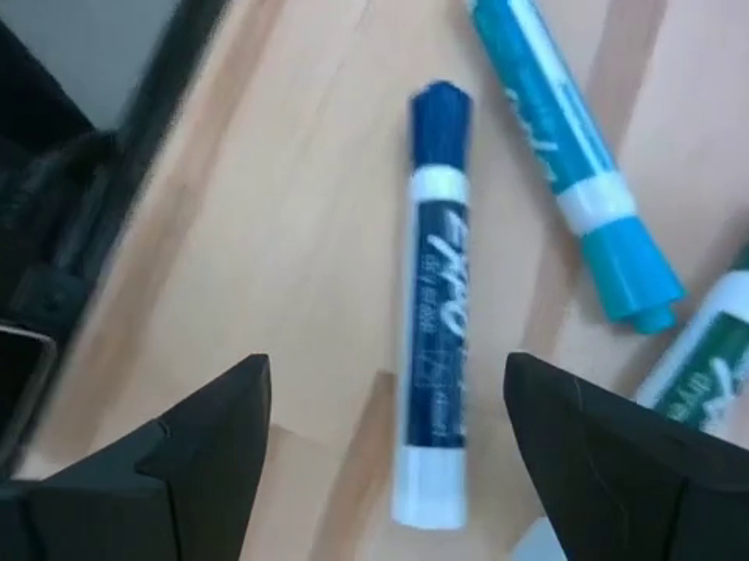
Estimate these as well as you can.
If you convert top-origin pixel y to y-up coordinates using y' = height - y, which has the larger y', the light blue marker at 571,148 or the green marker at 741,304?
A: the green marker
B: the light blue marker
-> B
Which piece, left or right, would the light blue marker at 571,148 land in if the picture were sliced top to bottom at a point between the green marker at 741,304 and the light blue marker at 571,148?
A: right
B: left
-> B
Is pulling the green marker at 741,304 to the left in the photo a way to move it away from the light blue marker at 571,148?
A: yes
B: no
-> B
